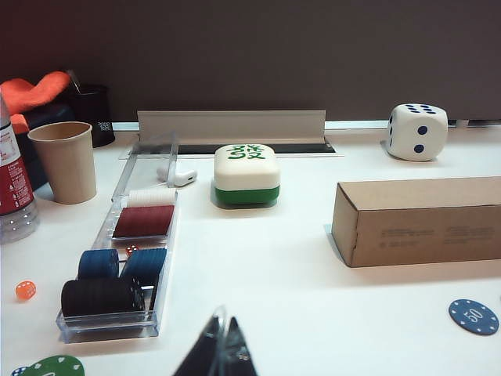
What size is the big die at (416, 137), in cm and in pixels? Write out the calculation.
Physical span ≈ 10.2 cm
Edge pixels: (411, 161), (423, 104)
Apparent span = √((423 - 411)² + (161 - 104)²) = 58 px
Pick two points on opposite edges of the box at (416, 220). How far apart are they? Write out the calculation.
Physical span ≈ 9.0 cm
Edge pixels: (415, 180), (418, 263)
Apparent span = √((418 - 415)² + (263 - 180)²) = 83 px
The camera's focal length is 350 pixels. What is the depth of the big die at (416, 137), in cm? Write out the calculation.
Depth = focal length · physical span / apparent span = 350 · 10.2 / 58 = 61.6 cm
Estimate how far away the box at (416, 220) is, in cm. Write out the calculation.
Depth = focal length · physical span / apparent span = 350 · 9.0 / 83 = 38.0 cm
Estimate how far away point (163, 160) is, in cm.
59.3
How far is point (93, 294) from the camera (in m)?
0.275
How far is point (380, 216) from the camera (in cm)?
34.2
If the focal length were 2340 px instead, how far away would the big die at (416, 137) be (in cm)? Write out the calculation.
Depth = focal length · physical span / apparent span = 2340 · 10.2 / 58 = 411.5 cm
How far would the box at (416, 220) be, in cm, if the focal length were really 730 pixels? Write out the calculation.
Depth = focal length · physical span / apparent span = 730 · 9.0 / 83 = 79.2 cm
